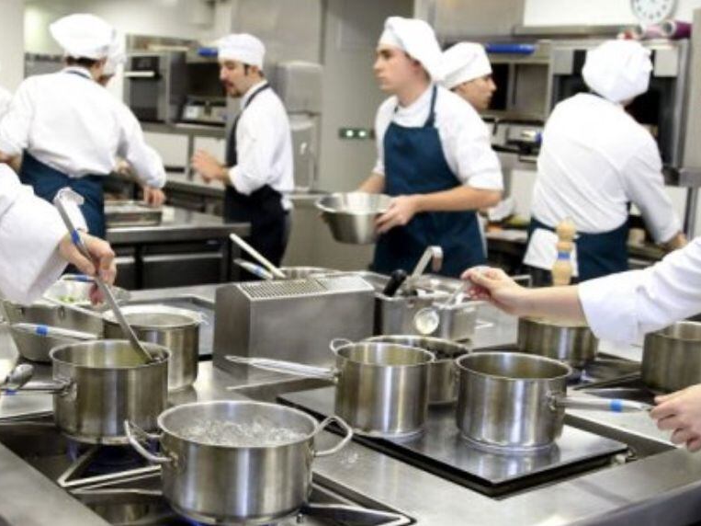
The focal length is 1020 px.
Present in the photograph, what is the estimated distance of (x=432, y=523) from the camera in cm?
116

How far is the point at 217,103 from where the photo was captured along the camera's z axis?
5.86 meters

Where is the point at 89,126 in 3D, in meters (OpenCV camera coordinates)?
(-0.89, -0.46, 3.47)

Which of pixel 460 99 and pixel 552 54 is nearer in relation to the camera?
pixel 460 99

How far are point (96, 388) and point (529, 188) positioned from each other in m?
3.78

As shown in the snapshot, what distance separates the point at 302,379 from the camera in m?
1.78

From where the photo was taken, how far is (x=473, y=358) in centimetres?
155

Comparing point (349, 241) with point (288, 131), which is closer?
point (349, 241)

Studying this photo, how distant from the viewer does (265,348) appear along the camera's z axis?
5.77 feet

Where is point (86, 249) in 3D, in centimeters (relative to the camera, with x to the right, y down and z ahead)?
(-40, -2, 156)

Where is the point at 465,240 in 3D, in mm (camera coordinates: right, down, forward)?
(357, -70, 3174)

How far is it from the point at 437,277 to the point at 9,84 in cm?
449

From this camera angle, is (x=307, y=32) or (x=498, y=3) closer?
(x=498, y=3)

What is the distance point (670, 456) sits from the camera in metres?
1.46

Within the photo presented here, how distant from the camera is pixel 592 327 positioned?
165 cm

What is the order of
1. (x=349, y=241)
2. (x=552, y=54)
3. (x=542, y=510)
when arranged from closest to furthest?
(x=542, y=510) → (x=349, y=241) → (x=552, y=54)

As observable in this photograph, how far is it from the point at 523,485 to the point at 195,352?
586 millimetres

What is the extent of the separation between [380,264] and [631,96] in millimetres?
950

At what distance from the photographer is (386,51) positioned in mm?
3131

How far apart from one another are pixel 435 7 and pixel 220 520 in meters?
4.02

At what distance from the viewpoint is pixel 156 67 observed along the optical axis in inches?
239

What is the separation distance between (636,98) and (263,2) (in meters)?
2.52

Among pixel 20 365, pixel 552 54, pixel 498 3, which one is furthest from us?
pixel 498 3
